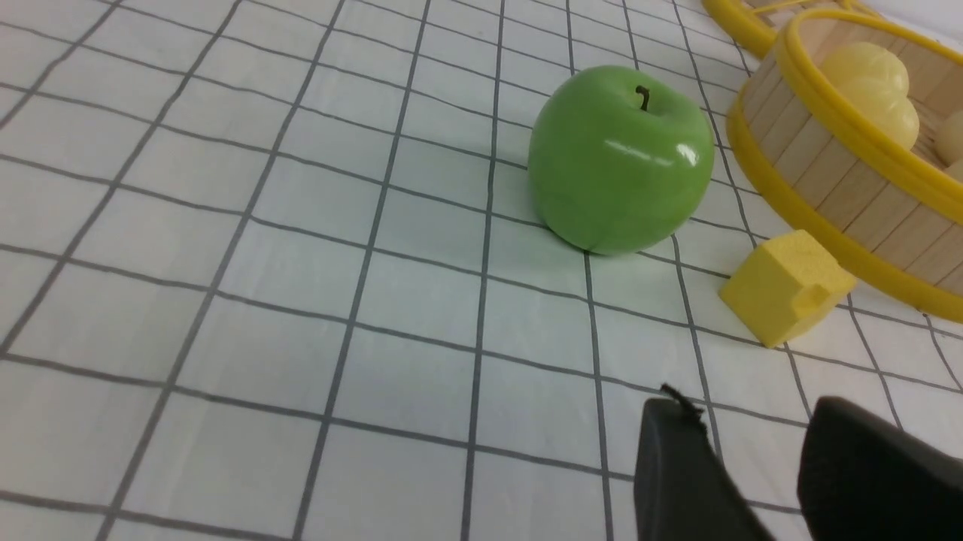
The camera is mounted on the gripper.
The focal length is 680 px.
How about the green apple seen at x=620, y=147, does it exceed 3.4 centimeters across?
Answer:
yes
